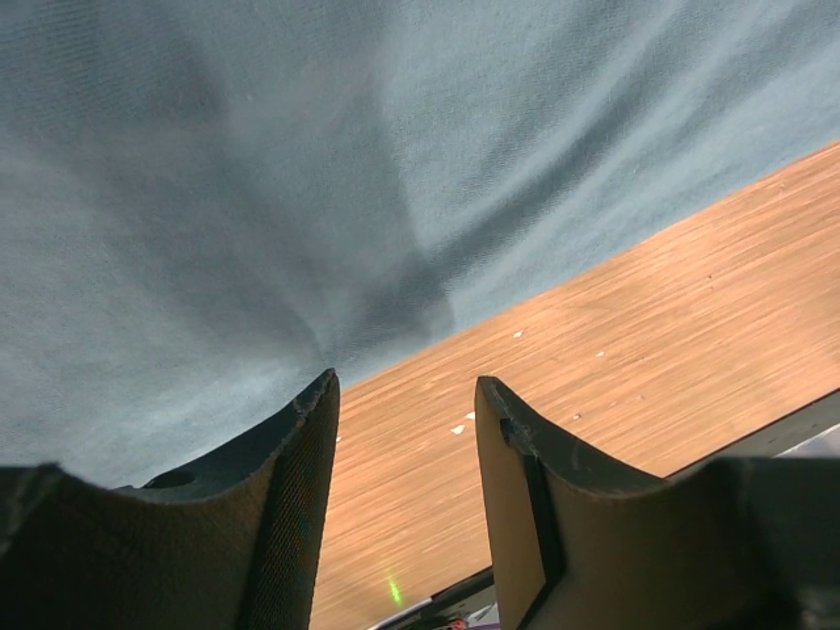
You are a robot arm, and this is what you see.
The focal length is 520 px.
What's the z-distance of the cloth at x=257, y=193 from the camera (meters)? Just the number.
0.118

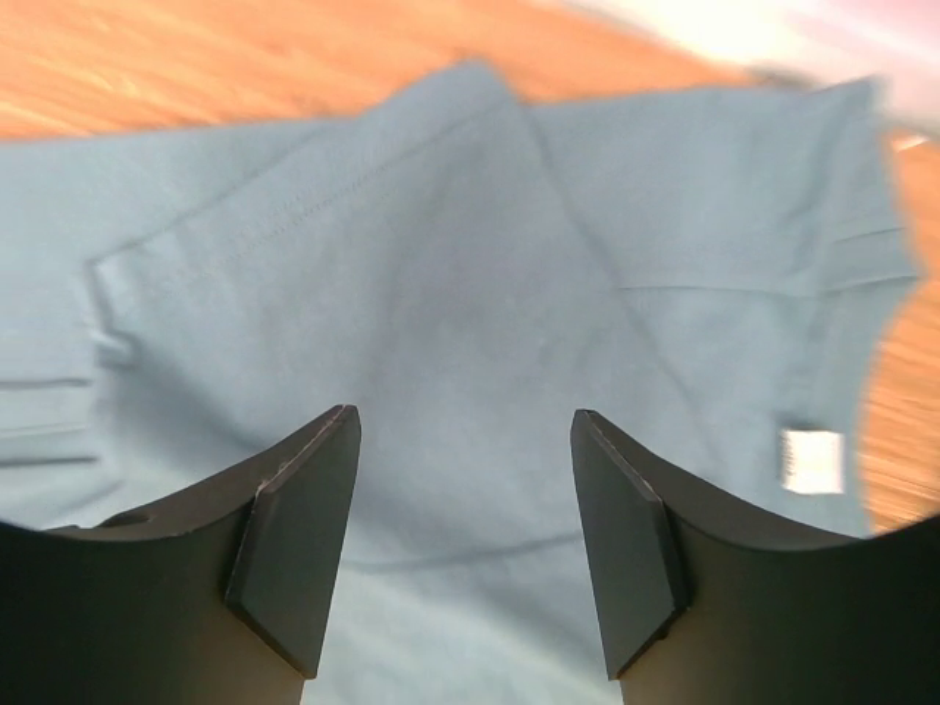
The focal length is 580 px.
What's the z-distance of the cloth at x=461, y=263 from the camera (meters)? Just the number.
0.235

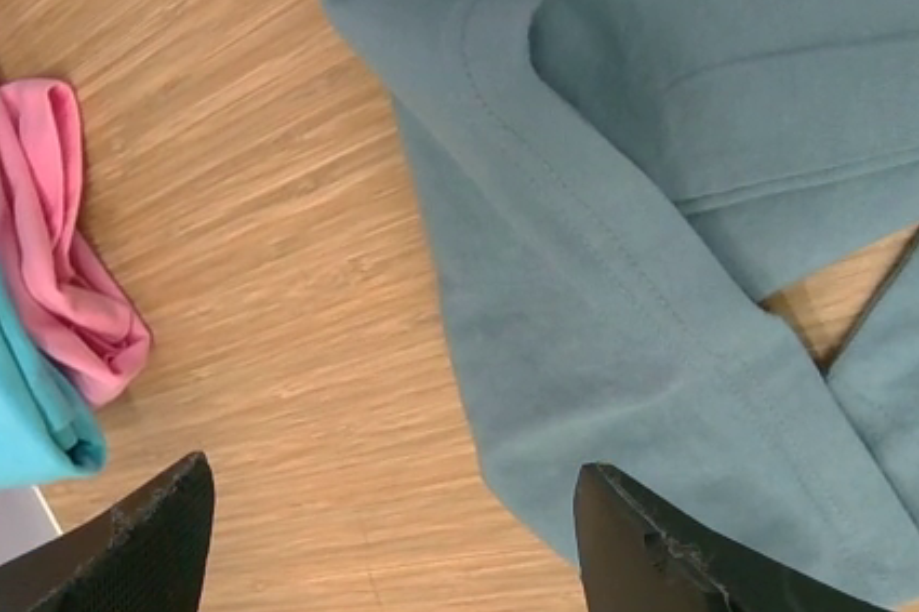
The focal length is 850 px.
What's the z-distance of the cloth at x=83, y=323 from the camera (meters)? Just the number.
0.338

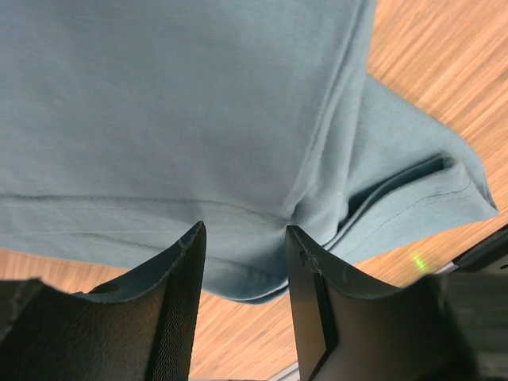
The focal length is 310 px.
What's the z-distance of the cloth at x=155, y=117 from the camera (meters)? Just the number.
0.114

